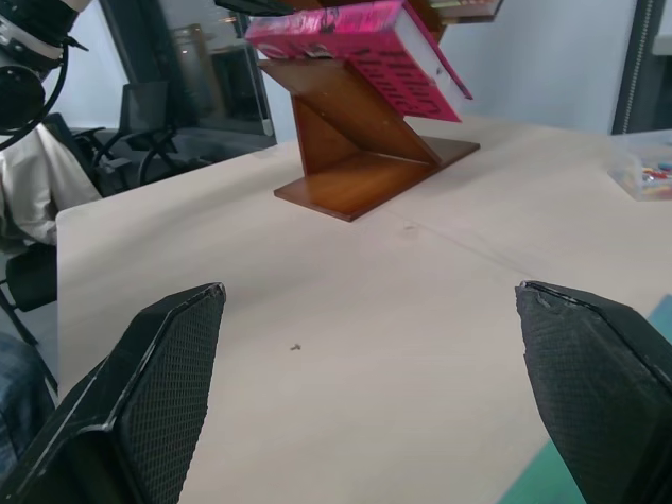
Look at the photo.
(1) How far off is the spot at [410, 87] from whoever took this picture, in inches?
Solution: That's 18.1 inches.
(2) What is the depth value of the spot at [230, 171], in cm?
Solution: The camera is 76.3 centimetres from the spot at [230, 171].
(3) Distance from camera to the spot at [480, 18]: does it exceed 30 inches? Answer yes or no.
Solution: no
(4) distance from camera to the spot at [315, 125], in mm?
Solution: Its depth is about 643 millimetres.
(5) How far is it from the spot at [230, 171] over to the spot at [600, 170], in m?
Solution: Straight line: 0.583 metres.
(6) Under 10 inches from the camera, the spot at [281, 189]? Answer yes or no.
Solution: no
